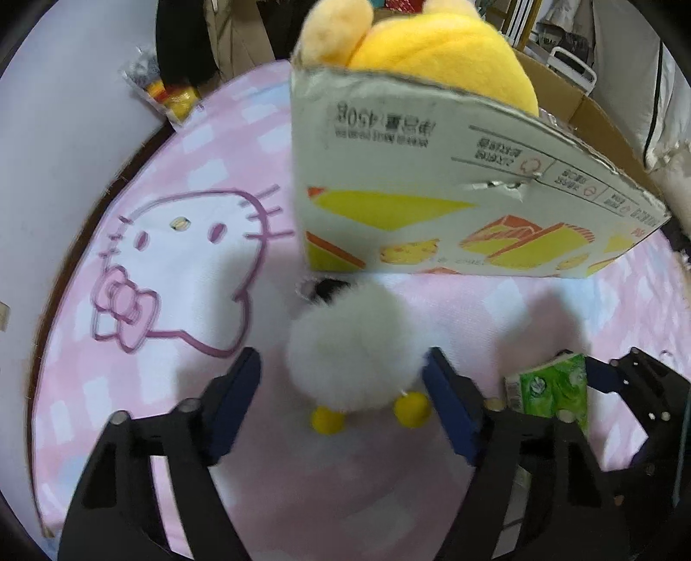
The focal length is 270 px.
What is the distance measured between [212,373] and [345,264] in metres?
0.093

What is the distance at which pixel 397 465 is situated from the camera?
11.4 cm

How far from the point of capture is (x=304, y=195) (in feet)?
0.285

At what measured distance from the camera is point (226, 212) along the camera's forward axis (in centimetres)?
16.9

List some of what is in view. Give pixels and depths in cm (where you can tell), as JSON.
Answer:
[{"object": "yellow plush", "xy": [432, 47]}, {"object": "white fluffy plush", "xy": [351, 347], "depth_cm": 9.5}, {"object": "white wall", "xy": [64, 107]}, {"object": "pink checked Hello Kitty sheet", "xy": [173, 258], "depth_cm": 15.6}, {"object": "cardboard box", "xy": [432, 215], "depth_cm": 9.6}, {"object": "small packet", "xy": [169, 92], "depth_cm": 56.5}]

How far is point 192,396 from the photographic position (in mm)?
120

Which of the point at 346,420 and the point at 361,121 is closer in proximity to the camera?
the point at 361,121

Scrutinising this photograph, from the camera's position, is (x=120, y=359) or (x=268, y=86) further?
(x=268, y=86)

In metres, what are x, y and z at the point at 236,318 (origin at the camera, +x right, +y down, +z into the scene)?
(-0.058, 0.021, 0.139)

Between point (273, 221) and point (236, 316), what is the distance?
0.063 meters

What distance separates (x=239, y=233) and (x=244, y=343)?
7.1 centimetres

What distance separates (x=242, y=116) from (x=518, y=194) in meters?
0.262

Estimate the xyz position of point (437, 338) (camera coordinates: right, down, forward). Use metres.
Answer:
(0.054, 0.032, 0.141)

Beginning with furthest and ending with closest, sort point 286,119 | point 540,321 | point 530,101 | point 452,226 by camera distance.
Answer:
point 286,119, point 540,321, point 452,226, point 530,101

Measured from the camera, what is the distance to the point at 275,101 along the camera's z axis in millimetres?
234

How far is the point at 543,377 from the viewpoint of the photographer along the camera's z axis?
11.4 centimetres

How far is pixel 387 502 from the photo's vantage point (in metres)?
0.105

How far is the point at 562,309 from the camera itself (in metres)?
0.152
